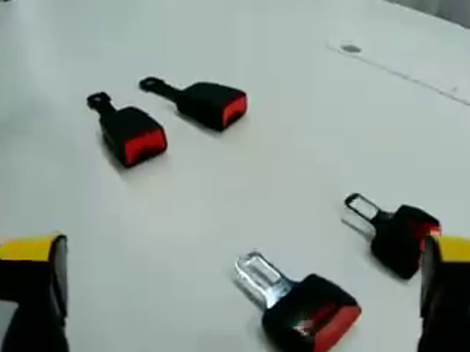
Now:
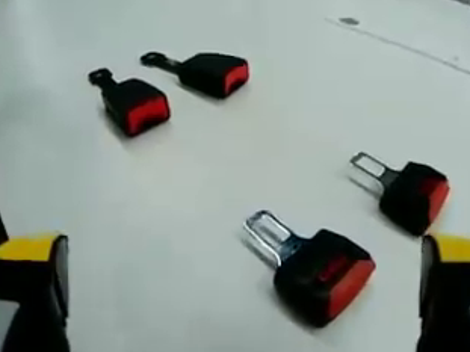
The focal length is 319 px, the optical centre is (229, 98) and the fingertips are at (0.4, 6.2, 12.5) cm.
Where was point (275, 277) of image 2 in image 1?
[264, 317]
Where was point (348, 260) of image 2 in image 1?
[335, 306]
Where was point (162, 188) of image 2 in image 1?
[157, 222]
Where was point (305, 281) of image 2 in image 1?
[293, 324]
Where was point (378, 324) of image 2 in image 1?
out of view
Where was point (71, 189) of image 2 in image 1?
[69, 216]
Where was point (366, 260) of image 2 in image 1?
[352, 306]
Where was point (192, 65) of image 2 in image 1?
[191, 94]
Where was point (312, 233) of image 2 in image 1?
[301, 276]
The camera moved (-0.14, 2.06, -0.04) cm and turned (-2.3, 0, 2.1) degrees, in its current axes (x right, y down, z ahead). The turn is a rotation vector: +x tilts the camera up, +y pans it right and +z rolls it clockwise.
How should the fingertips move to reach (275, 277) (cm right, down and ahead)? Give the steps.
Same point in image 1: (264, 317)
Lens distortion: too large to triangulate
Estimated depth: about 16.1 cm
Right of the camera: about 2.6 cm
Down from the camera: about 10.2 cm
Offset = (right, down, depth) - fingertips = (2.6, 10.2, 16.1) - (0.4, 6.2, 12.5) = (2.2, 4.0, 3.6) cm
Between the fingers? no
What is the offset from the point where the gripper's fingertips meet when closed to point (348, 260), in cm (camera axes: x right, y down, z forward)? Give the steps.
Same point in image 1: (335, 306)
Lens distortion: too large to triangulate
Estimated depth: about 15.5 cm
Right of the camera: about 6.7 cm
Down from the camera: about 9.2 cm
Offset = (right, down, depth) - fingertips = (6.7, 9.2, 15.5) - (0.4, 6.2, 12.5) = (6.3, 3.0, 3.0) cm
Between the fingers? no
